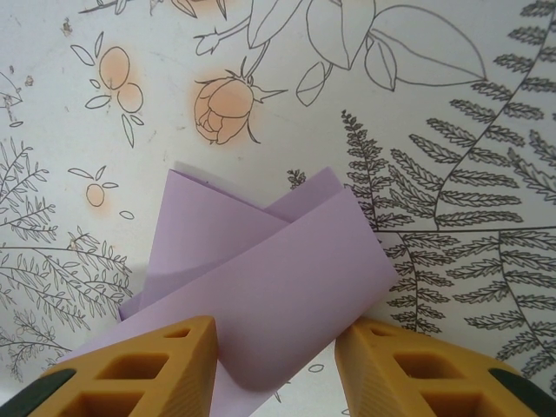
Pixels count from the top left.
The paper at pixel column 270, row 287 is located 0.018 meters from the end effector's fingertips.
